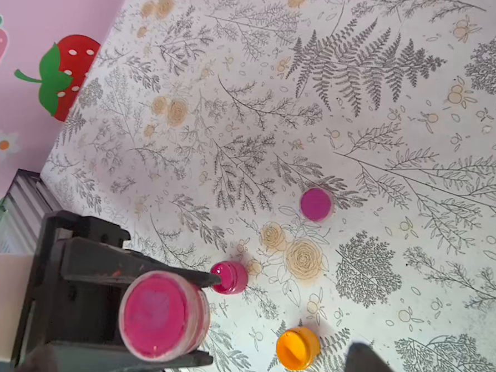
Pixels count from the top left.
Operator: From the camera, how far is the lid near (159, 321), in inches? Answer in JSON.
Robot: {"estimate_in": 5.9}
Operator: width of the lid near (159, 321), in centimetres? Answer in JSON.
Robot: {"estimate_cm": 2.7}
